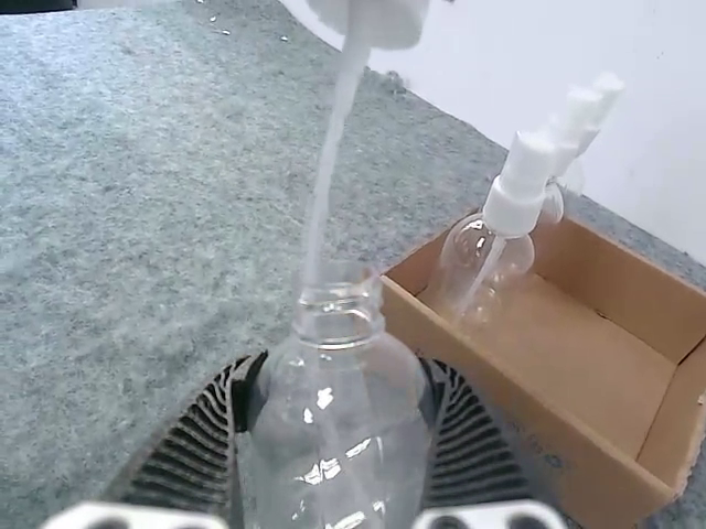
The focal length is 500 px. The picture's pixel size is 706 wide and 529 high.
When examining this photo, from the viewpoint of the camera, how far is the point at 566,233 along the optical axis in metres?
0.330

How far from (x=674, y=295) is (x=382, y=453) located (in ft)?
0.859

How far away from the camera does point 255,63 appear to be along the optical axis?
20.03 inches

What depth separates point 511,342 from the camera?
0.297 m

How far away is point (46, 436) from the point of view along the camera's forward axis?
8.75 inches

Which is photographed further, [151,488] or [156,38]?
[156,38]

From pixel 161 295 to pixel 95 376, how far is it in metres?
0.057

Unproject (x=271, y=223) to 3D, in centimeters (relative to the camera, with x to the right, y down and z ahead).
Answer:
(-5.3, -2.7, 34.4)

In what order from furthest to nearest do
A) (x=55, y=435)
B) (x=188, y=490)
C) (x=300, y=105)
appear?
(x=300, y=105), (x=55, y=435), (x=188, y=490)

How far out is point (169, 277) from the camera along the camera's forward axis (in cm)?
29.7

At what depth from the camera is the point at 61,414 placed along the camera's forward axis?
0.755 feet

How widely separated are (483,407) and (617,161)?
410 millimetres

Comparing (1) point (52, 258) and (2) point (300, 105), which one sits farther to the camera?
(2) point (300, 105)

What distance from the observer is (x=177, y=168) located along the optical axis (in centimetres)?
37.1

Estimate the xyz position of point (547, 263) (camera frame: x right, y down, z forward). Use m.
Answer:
(0.136, 0.001, 0.342)

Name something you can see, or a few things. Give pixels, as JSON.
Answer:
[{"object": "clear uncapped bottle", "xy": [332, 423]}, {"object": "cap", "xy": [370, 17]}]

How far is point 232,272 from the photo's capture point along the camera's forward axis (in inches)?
12.05

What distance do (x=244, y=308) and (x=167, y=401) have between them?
0.222 ft
